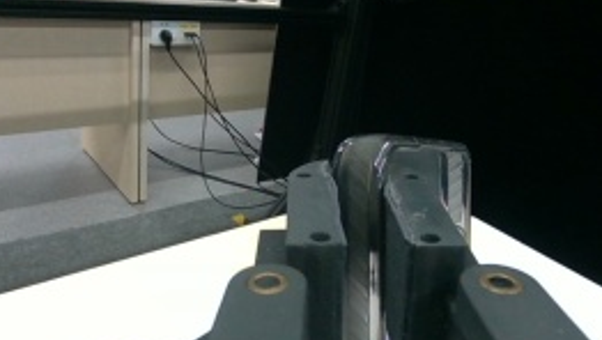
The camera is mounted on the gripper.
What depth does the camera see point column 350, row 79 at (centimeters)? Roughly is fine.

Roughly 150cm from the viewpoint.

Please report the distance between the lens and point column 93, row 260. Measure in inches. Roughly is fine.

Depth: 60in.

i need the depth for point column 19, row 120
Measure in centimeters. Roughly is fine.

151cm, roughly.

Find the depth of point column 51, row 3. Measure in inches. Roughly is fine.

Somewhere near 42in.

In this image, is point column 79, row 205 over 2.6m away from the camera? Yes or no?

No.

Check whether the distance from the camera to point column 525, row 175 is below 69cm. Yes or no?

No.

